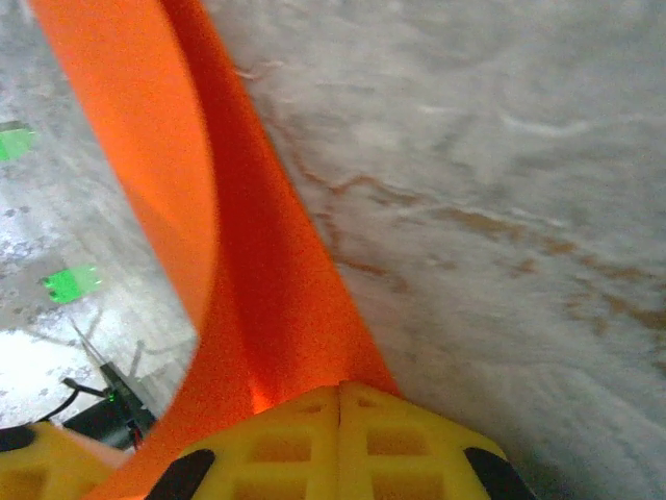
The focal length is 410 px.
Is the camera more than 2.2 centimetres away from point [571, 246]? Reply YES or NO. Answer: YES
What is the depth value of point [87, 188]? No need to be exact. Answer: Point [87, 188] sits about 22 centimetres away.
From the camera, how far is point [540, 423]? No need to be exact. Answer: Its depth is about 6 centimetres.
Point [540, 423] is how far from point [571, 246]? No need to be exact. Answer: Estimated: 3 centimetres.
